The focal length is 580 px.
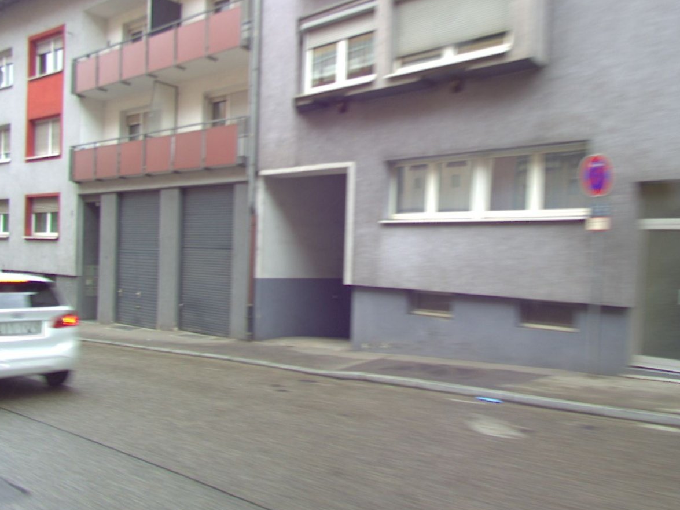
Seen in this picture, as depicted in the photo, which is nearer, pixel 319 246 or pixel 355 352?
pixel 355 352

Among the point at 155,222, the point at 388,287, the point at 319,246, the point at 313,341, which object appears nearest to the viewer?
the point at 388,287

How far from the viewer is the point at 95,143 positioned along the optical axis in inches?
717

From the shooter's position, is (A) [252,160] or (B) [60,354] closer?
(B) [60,354]

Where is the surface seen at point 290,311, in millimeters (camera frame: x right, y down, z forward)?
(-1222, 1365, 14473)

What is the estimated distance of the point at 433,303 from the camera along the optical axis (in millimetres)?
10759

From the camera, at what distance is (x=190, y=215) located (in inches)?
625

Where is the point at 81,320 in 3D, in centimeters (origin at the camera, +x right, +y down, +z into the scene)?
(-310, 77, 707)

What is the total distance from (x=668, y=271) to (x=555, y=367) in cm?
218

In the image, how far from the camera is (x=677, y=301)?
25.7 feet

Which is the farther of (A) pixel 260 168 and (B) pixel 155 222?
(B) pixel 155 222

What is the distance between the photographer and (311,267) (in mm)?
15028

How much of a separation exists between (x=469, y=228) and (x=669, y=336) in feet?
11.4

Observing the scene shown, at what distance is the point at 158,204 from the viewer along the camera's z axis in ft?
55.3

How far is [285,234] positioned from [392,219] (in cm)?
403

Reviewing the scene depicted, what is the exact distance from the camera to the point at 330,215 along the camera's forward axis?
15.5m

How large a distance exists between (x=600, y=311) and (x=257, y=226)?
806cm

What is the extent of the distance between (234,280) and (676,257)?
9748 millimetres

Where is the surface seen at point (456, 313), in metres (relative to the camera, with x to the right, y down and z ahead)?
(2.11, 1.03, 10.36)

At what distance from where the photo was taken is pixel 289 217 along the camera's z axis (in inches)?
567

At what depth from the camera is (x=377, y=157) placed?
11360 mm

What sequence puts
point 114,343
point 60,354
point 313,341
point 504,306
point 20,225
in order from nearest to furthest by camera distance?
point 60,354
point 114,343
point 504,306
point 313,341
point 20,225

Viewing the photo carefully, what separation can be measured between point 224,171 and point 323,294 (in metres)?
3.98
